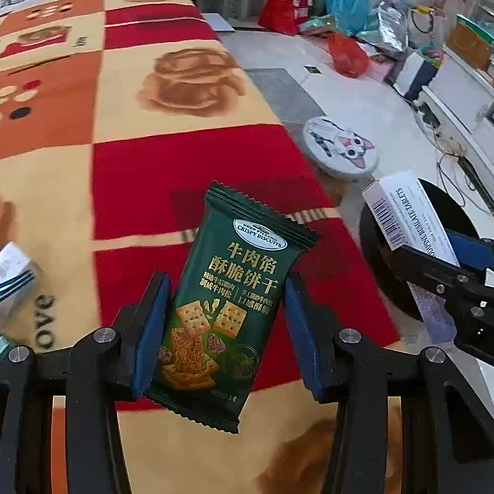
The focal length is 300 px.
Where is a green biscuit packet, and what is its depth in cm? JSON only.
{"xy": [245, 249], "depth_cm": 10.8}
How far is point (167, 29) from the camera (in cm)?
50.9
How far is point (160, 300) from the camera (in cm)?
9.5
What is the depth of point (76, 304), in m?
0.200
